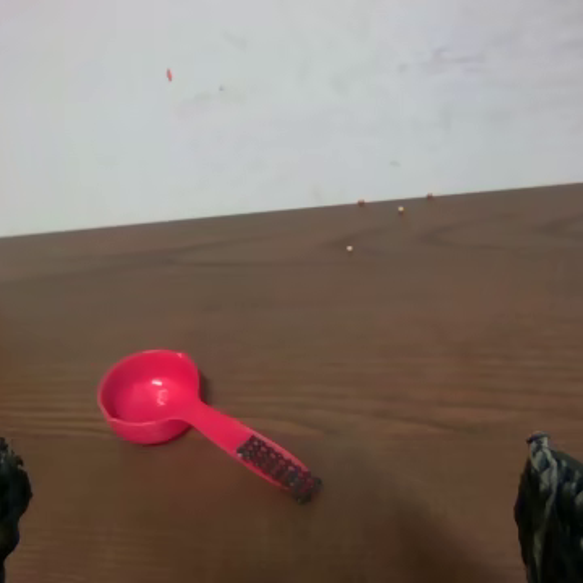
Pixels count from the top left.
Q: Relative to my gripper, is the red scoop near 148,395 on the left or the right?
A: Pretty sure it's left.
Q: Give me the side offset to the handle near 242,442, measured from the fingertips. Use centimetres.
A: I'd say 1.9 cm left.
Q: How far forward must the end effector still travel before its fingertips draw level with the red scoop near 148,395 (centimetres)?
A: It's 21.6 cm.
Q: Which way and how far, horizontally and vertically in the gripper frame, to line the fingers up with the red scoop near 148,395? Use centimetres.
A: The gripper should go 8.6 cm left and 14.6 cm down.
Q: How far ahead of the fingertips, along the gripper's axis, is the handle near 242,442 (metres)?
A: 0.160 m.
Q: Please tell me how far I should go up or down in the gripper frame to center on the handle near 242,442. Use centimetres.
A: The up/down offset of the handle near 242,442 from the tool axis, in gripper coordinates, is 13.6 cm down.
